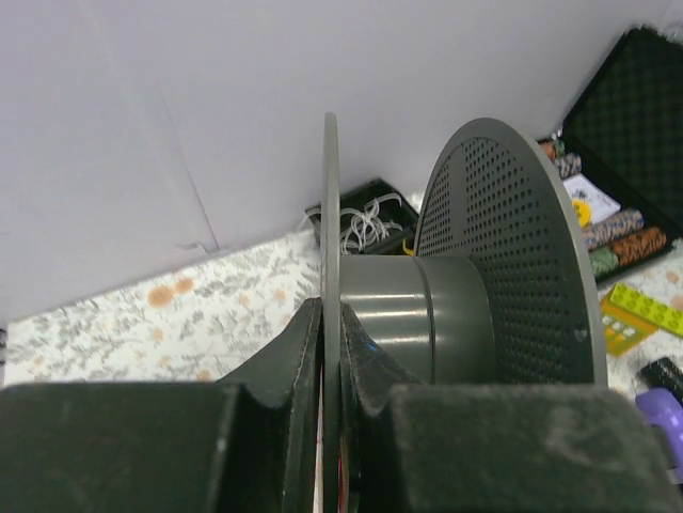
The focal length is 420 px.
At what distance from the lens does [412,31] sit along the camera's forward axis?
52.7cm

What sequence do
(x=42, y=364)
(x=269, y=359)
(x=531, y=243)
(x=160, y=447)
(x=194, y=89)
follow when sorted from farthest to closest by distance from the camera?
(x=42, y=364) > (x=194, y=89) > (x=531, y=243) > (x=269, y=359) > (x=160, y=447)

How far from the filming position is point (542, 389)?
3.3 centimetres

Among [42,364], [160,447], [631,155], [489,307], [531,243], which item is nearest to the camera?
[160,447]

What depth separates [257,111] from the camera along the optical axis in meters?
0.54

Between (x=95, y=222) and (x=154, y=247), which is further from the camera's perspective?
(x=154, y=247)

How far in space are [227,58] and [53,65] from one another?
17.3 cm

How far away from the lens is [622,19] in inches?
25.44

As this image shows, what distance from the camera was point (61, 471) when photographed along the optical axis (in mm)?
29

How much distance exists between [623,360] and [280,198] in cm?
56.1

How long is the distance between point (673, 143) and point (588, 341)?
29.18 inches

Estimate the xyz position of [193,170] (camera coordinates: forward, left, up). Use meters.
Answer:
(0.571, 0.191, 0.123)

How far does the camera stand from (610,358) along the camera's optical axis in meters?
0.59

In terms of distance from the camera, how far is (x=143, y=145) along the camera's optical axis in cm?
51.5

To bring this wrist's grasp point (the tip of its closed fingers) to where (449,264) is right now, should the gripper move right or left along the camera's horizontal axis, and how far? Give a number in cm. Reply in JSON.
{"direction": "right", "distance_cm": 4.9}

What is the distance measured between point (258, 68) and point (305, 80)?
0.06 m

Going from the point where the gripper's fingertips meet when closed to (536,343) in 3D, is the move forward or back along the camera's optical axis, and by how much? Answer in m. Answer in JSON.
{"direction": "back", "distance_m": 0.024}

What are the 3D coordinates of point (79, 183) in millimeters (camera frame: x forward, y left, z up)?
(520, 318, 96)

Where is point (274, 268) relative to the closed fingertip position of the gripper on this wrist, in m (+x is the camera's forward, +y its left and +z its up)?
(0.549, 0.096, 0.004)

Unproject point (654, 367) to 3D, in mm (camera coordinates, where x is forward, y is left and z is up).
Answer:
(551, -428, -142)

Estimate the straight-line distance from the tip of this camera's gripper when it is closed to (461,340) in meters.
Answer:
0.05

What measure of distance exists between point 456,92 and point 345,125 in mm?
183

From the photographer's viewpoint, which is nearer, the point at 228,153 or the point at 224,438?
the point at 224,438

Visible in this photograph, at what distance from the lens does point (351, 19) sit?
1.596ft

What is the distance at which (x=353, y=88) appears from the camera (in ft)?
1.84

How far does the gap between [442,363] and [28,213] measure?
57.4cm

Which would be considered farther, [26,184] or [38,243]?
[38,243]
